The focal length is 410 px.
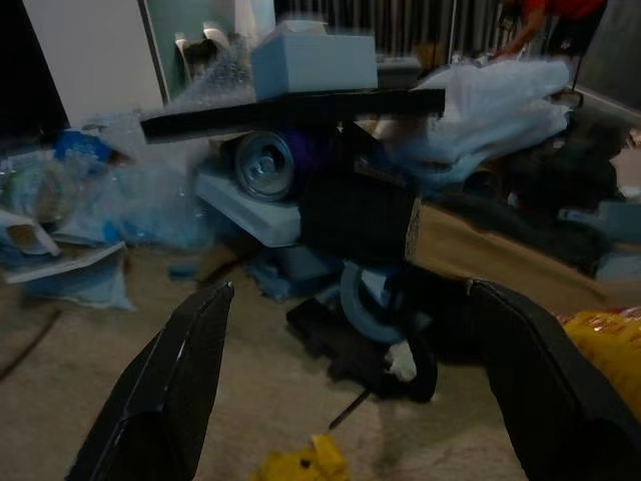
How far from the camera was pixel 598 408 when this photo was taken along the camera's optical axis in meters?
0.07

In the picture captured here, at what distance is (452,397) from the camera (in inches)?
9.05

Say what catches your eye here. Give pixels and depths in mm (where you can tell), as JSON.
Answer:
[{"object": "can", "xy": [268, 166], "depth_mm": 382}, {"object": "black board", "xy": [300, 106]}]

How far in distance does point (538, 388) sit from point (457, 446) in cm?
15.2

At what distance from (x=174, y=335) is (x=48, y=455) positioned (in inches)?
7.84

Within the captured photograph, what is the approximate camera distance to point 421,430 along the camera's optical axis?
212 millimetres

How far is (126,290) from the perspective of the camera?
357 mm

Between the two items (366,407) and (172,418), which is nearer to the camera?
(172,418)

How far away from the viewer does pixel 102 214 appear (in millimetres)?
443

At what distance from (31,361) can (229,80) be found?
32.5 centimetres

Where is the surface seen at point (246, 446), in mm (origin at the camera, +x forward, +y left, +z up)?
(211, 38, -110)

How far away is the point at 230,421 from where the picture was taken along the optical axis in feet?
0.74

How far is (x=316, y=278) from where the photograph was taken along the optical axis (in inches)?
13.42

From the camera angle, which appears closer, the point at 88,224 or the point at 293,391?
the point at 293,391

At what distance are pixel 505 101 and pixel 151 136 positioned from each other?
0.34 m

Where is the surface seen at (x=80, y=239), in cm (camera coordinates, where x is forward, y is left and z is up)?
(43.1, 25.5, -0.5)

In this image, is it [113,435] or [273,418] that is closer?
[113,435]

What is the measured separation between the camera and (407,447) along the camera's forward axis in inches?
8.06
